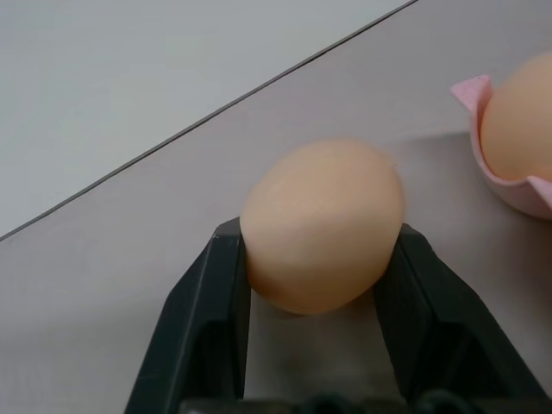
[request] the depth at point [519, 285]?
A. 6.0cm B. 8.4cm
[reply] B. 8.4cm
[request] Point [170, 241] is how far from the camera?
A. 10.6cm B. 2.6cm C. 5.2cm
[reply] A. 10.6cm
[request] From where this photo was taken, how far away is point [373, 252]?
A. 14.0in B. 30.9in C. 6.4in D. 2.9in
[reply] D. 2.9in
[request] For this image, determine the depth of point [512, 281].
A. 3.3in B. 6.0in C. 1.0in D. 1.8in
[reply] A. 3.3in
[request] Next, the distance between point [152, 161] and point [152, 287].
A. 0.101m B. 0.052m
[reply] B. 0.052m
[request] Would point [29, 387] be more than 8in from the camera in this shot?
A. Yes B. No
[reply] B. No
